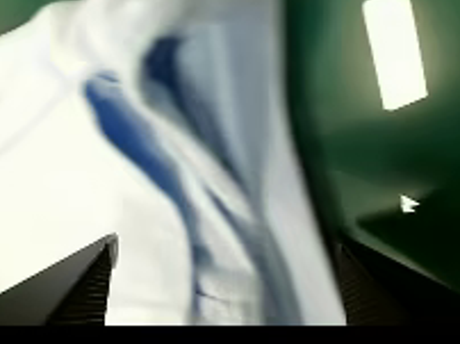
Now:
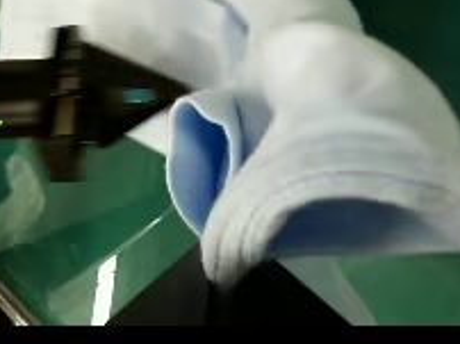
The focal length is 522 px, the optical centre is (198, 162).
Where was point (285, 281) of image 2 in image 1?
on the gripper
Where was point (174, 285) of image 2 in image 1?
on the gripper
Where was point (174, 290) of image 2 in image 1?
on the gripper
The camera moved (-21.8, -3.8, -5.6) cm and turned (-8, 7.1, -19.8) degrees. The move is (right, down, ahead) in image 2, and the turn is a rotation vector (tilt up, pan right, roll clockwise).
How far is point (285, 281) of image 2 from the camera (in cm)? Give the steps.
Match in image 1: it moves with the camera, so can't triangulate
Depth ≈ 15.1 cm
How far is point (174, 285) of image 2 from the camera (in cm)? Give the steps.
Match in image 1: it moves with the camera, so can't triangulate
Depth ≈ 14.6 cm
